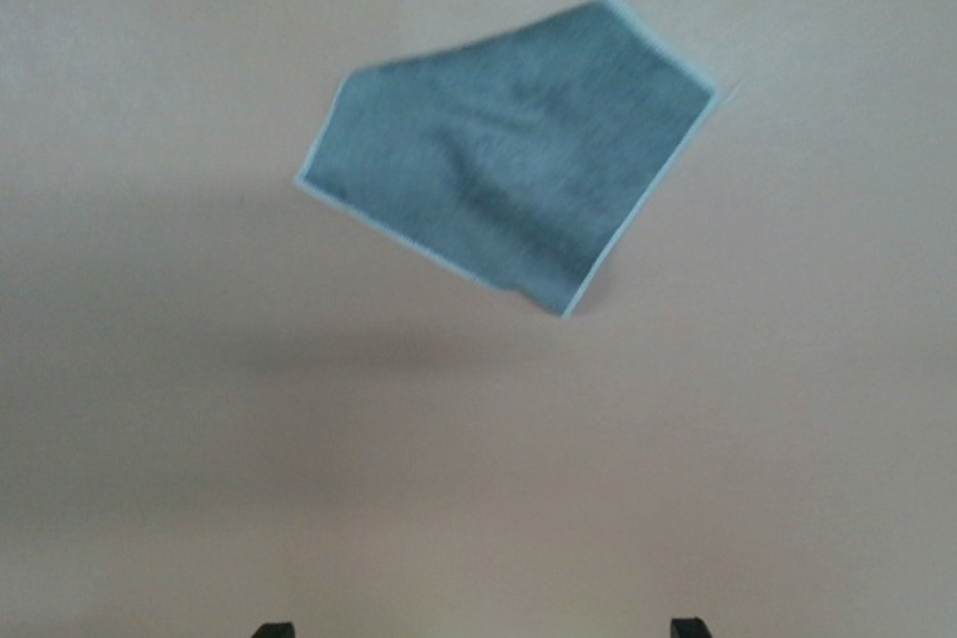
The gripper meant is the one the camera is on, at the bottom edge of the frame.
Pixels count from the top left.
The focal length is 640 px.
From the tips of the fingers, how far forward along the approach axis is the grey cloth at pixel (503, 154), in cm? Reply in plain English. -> The along-axis distance from the fingertips to the grey cloth at pixel (503, 154) works out to 35 cm.
